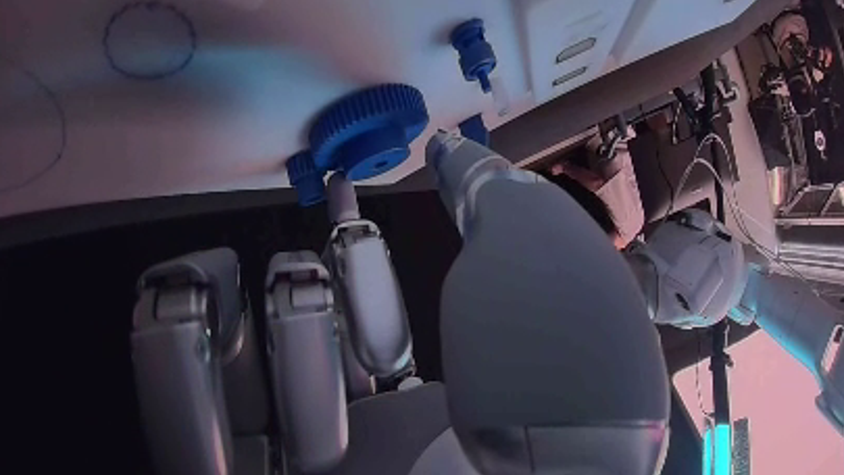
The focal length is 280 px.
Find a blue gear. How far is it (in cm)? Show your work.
Position in the image: (367, 132)
Endpoints: (312, 156), (425, 108)
Span in the image = √((425 − 312)² + (156 − 108)²) = 123 px
True span ≈ 5.6 cm
Depth = focal length × true span ÷ span in the image = 280 × 5.6 ÷ 123 = 12.7 cm
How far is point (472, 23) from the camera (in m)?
0.093
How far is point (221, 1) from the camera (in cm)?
4.7
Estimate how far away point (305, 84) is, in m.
0.093
